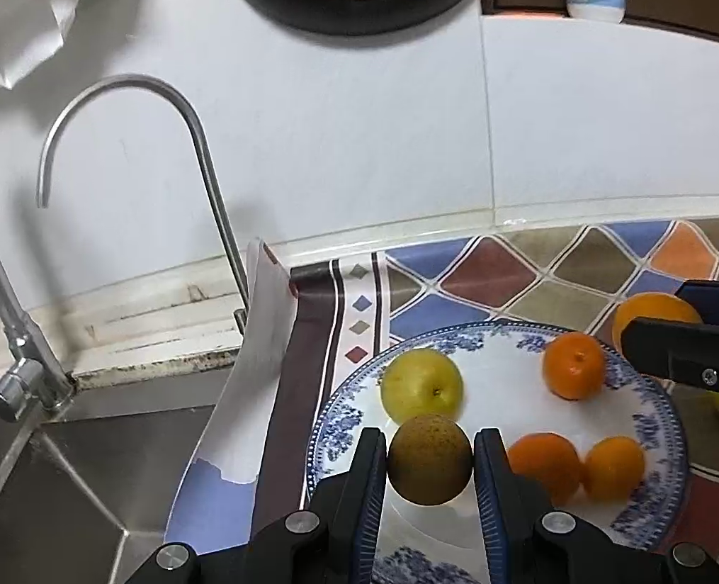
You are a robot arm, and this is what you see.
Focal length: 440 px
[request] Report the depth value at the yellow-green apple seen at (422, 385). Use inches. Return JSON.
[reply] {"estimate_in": 9.0}
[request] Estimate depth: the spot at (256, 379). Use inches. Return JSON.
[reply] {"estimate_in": 12.0}
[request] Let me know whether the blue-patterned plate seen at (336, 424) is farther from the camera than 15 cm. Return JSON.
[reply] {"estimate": true}
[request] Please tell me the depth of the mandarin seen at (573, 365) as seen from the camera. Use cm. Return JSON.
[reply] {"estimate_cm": 23.2}
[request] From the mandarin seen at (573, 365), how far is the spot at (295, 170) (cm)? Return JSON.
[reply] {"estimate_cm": 28.3}
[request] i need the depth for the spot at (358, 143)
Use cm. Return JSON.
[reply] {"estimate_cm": 37.1}
